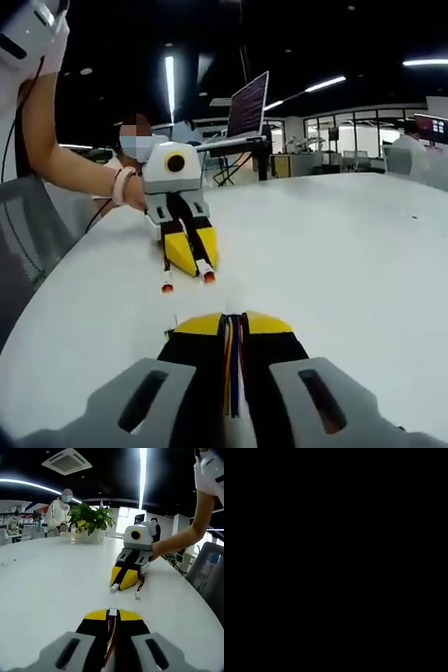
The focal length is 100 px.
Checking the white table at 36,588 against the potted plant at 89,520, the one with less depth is the white table.
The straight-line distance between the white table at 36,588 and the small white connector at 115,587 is 15 cm.
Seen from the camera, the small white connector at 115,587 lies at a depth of 18 cm.
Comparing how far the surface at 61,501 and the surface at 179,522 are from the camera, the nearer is the surface at 61,501.
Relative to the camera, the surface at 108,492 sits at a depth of 379 cm.
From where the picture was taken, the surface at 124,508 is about 498 cm away.
